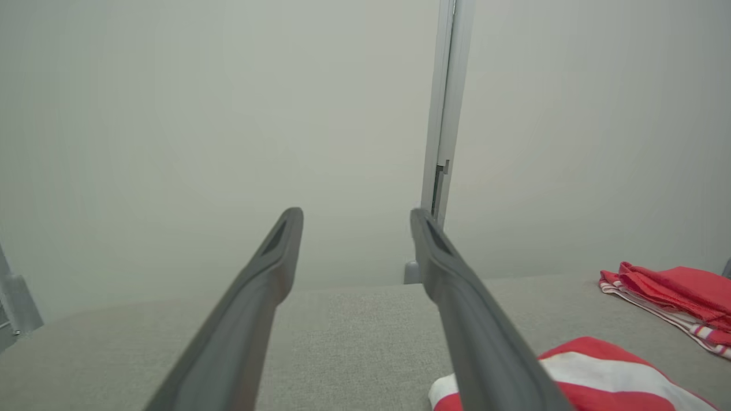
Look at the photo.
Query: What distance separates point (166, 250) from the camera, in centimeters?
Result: I'd say 63.9 centimeters.
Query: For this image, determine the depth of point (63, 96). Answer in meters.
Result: Roughly 0.505 meters from the viewpoint.
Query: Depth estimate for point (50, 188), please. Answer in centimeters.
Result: I'd say 56.1 centimeters.
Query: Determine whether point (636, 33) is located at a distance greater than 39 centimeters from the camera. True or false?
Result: True.
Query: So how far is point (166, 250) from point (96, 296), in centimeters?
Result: Looks like 22.9 centimeters.
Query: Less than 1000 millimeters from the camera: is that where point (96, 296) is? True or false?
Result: True.
